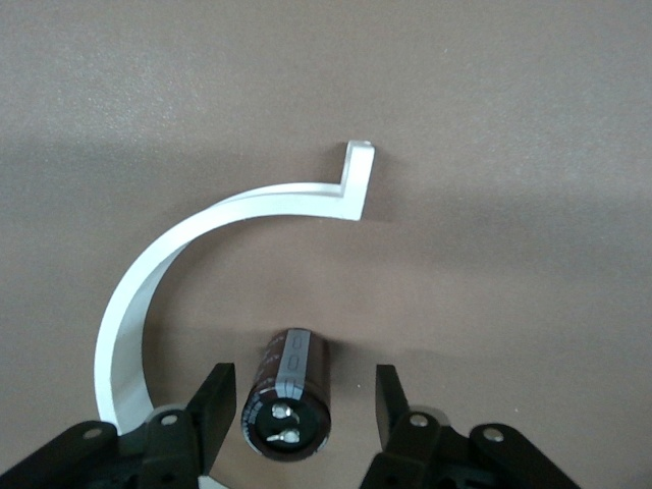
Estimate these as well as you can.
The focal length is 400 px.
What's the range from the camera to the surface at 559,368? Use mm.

171

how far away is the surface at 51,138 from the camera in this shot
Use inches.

6.0

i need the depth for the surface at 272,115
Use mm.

149

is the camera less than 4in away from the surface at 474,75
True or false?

False.

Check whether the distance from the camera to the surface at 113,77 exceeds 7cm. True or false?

True.

